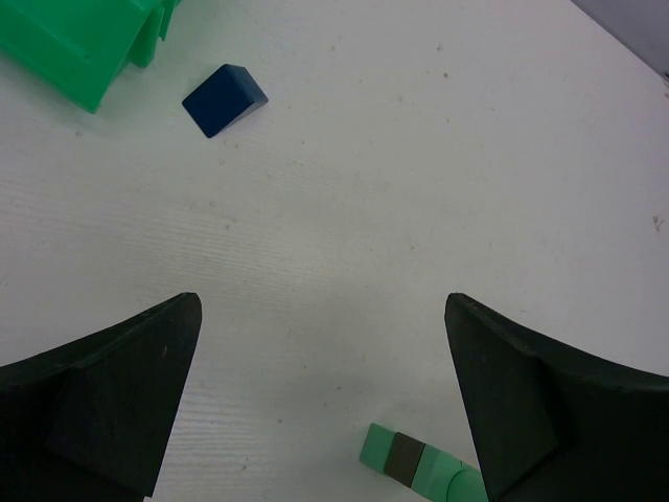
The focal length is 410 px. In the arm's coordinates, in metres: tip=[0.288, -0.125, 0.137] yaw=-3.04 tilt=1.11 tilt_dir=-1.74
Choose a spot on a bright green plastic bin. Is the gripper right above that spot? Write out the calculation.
Bright green plastic bin: at (77, 42)
Where the gripper would land: (223, 328)
Error right in the picture ≈ -0.095 m
Error up in the picture ≈ 0.135 m
Picture right, in the arm's axes = (cos(yaw), sin(yaw)) = (cos(-3.04), sin(-3.04)) = (-0.995, -0.101)
Picture up, in the arm's axes = (-sin(yaw), cos(yaw)) = (0.101, -0.995)
Move = error right × picture right + error up × picture up = -0.095 × (-0.995, -0.101) + 0.135 × (0.101, -0.995) = (0.108, -0.125) m
Target = tip + move = (0.288, -0.125) + (0.108, -0.125) = (0.396, -0.250) m
Length of the move = √(0.108² + (-0.125)²) = 0.165 m
Lined up (within 0.02 m)? 0.165 ≥ 0.02, so no
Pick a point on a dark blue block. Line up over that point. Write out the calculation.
Dark blue block: at (228, 94)
Where the gripper would land: (223, 328)
Error right in the picture ≈ -0.014 m
Error up in the picture ≈ 0.148 m
Picture right, in the arm's axes = (cos(yaw), sin(yaw)) = (cos(-3.04), sin(-3.04)) = (-0.995, -0.101)
Picture up, in the arm's axes = (-sin(yaw), cos(yaw)) = (0.101, -0.995)
Move = error right × picture right + error up × picture up = -0.014 × (-0.995, -0.101) + 0.148 × (0.101, -0.995) = (0.029, -0.146) m
Target = tip + move = (0.288, -0.125) + (0.029, -0.146) = (0.317, -0.271) m
Length of the move = √(0.029² + (-0.146)²) = 0.149 m
Lined up before moving (within 0.02 m)? 0.149 ≥ 0.02, so no
